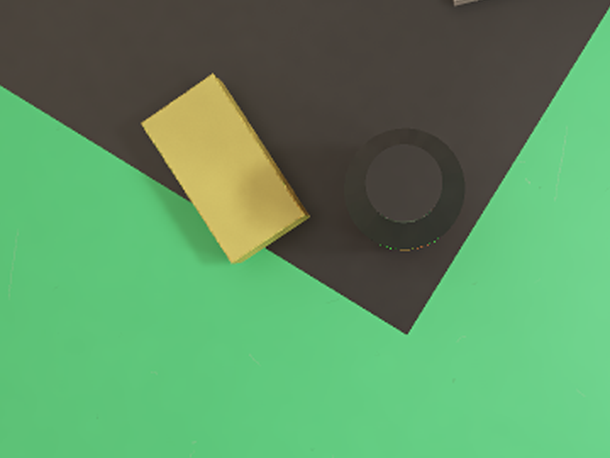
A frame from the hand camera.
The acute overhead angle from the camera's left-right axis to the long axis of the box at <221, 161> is 57°.
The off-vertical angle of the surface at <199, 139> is 90°.
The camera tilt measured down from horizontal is 83°.
